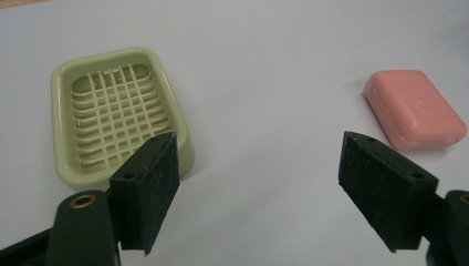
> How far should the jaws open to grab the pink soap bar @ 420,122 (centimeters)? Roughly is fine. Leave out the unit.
6
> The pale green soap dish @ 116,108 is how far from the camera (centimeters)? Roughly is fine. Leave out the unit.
20
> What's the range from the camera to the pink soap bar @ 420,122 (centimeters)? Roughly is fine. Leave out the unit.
19
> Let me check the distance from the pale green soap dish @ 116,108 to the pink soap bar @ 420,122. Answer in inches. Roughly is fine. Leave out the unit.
10
